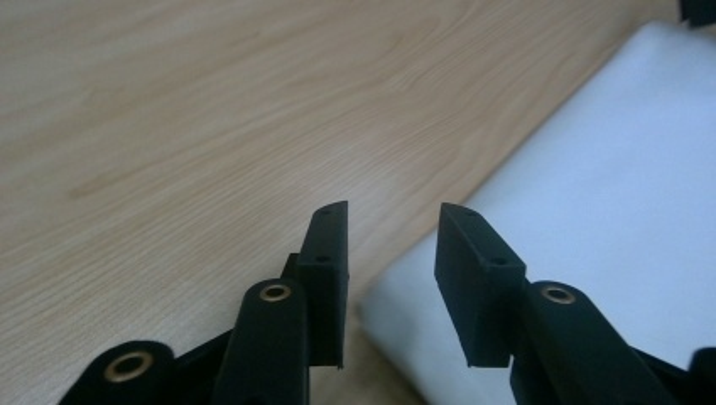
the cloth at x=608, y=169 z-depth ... 17.8 cm
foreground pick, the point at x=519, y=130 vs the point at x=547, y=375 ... the point at x=547, y=375
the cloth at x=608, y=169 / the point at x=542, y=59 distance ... 11.5 cm
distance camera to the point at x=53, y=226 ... 14.1 cm
